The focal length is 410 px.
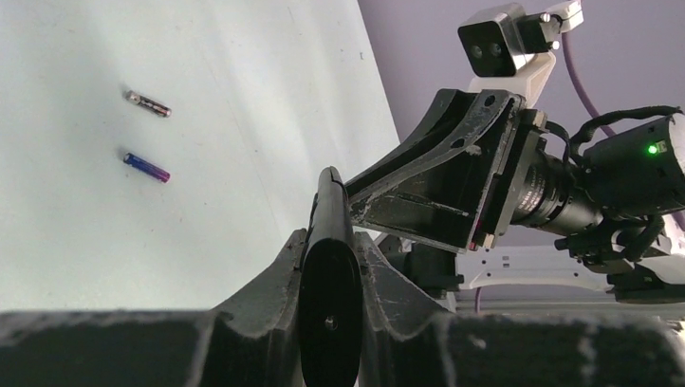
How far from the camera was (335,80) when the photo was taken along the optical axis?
0.687 metres

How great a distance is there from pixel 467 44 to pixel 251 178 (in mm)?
301

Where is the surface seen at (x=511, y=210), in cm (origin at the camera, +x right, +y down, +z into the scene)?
(10.4, 1.0, 25.2)

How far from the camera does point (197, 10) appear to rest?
0.461 metres

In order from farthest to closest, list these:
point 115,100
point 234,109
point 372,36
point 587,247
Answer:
1. point 372,36
2. point 234,109
3. point 115,100
4. point 587,247

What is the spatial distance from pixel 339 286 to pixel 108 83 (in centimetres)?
35.6

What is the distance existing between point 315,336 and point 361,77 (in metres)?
0.716

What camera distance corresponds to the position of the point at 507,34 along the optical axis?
255 mm

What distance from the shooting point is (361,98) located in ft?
2.478

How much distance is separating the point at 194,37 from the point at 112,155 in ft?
0.573

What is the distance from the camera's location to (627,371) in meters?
0.032

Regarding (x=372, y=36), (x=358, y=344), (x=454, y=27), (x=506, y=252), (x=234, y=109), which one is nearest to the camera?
(x=358, y=344)

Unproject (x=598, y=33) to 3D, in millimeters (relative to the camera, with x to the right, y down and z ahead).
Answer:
(432, -271, 684)

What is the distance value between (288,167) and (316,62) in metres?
0.202

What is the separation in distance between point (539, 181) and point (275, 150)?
0.347 metres

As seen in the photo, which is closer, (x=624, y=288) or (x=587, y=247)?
(x=587, y=247)

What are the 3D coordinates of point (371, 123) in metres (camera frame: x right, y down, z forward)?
(0.054, -0.132, 0.773)

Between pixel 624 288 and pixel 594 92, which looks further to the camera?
pixel 594 92

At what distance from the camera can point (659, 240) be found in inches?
13.33

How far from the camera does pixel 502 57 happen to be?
0.265 metres

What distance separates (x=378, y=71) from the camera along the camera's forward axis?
32.66 inches

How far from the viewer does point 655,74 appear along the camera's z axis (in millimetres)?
666

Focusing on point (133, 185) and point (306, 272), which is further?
point (133, 185)
